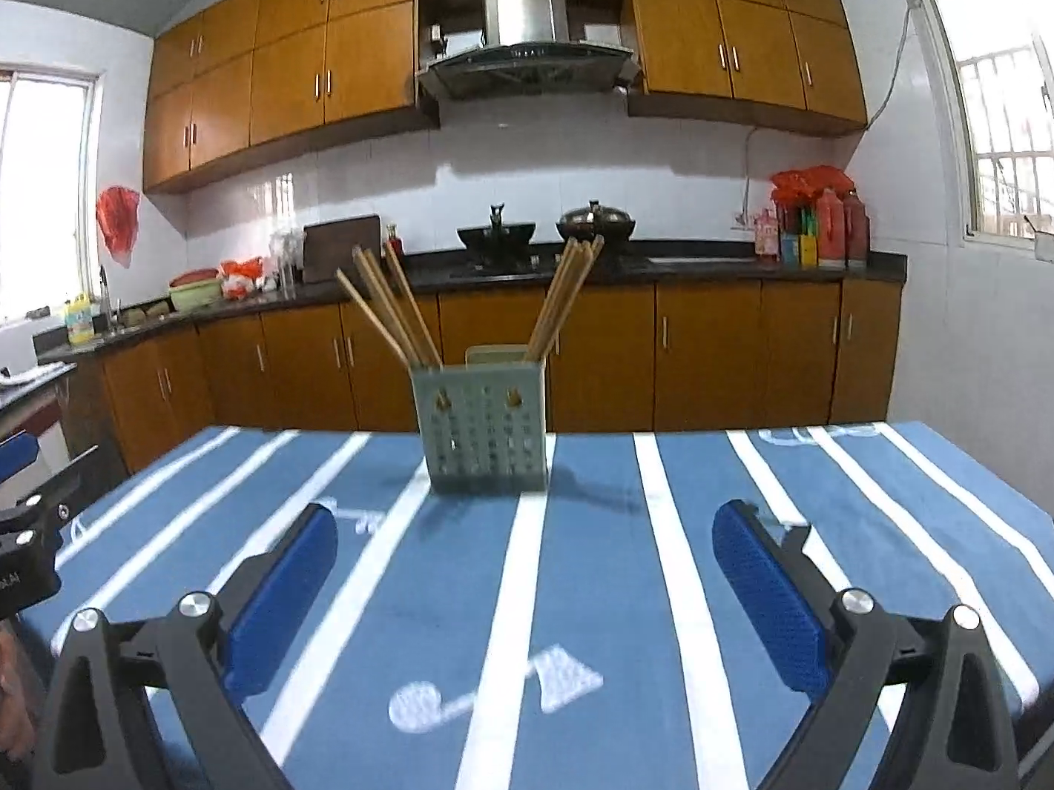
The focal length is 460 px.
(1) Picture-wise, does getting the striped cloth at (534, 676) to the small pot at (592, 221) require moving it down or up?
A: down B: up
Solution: B
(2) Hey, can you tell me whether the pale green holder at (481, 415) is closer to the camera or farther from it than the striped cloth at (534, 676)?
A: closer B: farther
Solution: B
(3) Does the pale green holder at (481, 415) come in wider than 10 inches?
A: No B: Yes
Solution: A
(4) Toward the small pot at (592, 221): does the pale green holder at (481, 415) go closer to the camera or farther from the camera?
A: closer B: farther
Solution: B
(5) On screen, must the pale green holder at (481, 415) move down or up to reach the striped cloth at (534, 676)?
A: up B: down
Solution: B
